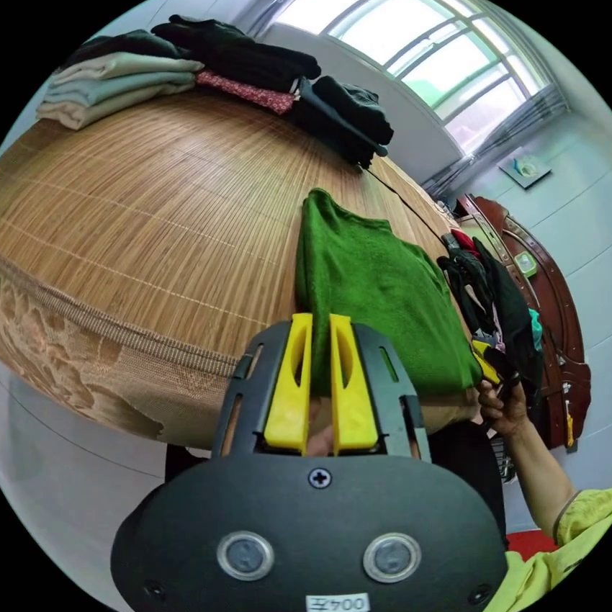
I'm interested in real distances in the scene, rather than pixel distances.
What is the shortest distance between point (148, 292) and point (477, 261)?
1122 mm

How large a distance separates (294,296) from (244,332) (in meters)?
0.070

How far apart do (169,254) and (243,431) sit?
17.5 cm

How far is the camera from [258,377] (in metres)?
0.081

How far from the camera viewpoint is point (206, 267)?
0.587 ft

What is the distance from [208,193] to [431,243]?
2.611 ft

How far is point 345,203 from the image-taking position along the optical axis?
41.0cm

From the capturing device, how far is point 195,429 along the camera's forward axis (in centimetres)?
15.1

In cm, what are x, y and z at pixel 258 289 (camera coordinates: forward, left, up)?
(19.8, 4.7, 1.6)

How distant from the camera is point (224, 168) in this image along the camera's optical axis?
26.1 cm

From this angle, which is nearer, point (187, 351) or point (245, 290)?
point (187, 351)

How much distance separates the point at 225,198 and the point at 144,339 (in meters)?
0.196

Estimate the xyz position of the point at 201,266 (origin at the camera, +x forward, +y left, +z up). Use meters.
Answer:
(0.177, 0.098, 0.038)

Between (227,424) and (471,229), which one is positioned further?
(471,229)

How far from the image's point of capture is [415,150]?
182.7 cm

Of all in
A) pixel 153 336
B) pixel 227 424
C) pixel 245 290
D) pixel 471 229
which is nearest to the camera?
pixel 227 424

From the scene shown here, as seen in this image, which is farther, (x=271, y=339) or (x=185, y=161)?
(x=185, y=161)

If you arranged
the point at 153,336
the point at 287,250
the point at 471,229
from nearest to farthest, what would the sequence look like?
the point at 153,336 < the point at 287,250 < the point at 471,229

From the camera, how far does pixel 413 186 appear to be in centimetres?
126.7

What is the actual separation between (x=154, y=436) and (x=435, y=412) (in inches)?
15.40

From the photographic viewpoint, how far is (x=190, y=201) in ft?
0.665

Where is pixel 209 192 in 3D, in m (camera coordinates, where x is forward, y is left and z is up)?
(0.224, 0.126, 0.147)

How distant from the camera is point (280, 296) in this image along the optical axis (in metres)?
0.207
